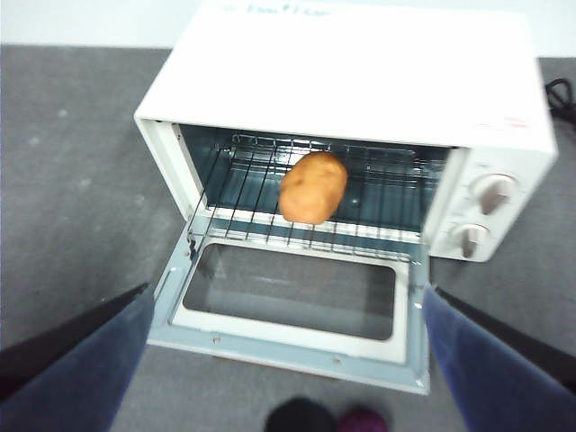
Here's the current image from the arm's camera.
Looking at this photo, what's the depth of the oven door near (x=289, y=310)?
463 mm
Between the oven door near (x=289, y=310) and the spot at (x=28, y=373), how far is it?
398 mm
How much greater is the camera distance to the spot at (x=105, y=66) than to the spot at (x=202, y=208)?
268 mm
Give the depth of the spot at (x=539, y=254) relative to the camera.
487 mm
Tell me whether the spot at (x=473, y=318) is closer to the camera than the spot at (x=28, y=373). Reply YES or NO.
NO
Seen from the camera, which is farther off, the spot at (x=373, y=77) or the spot at (x=182, y=256)?
the spot at (x=182, y=256)
